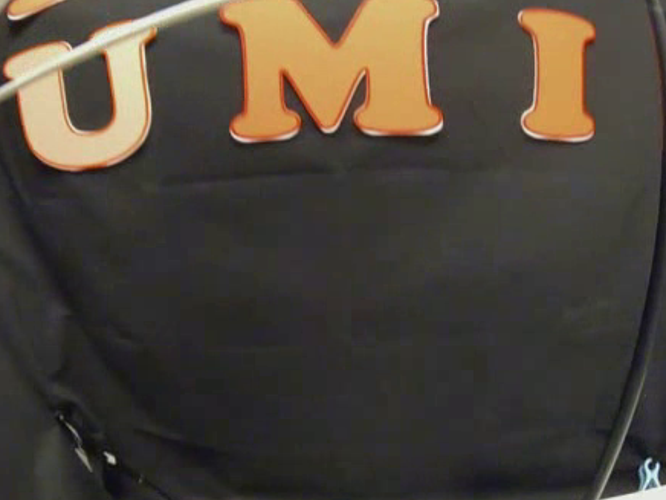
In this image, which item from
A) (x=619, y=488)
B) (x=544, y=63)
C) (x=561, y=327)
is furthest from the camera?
(x=619, y=488)

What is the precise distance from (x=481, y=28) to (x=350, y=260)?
23.05 inches

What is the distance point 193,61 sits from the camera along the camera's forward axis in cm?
83.3

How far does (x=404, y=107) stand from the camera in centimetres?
85.9

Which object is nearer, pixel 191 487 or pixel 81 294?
pixel 81 294

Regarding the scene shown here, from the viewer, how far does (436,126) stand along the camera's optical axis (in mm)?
871

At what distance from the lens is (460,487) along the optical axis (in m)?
1.156

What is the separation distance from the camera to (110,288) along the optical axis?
3.291 feet

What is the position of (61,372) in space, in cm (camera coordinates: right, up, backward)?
(-71.1, -33.4, -109.9)

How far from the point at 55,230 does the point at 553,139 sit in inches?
41.80

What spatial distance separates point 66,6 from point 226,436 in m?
1.204

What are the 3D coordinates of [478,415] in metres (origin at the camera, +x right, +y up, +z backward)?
(0.359, -0.435, -1.074)

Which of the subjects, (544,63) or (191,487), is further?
(191,487)

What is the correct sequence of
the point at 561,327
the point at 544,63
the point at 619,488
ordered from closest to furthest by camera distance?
the point at 544,63
the point at 561,327
the point at 619,488

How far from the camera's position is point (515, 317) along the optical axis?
3.258 feet

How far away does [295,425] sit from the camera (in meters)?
1.083

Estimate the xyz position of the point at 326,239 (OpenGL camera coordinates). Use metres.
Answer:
(-0.013, 0.024, -0.939)

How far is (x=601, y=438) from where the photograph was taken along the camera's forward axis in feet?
3.704

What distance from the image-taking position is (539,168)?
35.35 inches

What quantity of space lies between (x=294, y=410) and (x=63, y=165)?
0.812 meters

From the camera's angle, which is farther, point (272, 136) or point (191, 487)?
point (191, 487)

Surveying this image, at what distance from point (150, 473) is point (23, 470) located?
1.318 ft

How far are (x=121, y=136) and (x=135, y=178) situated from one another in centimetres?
10.1
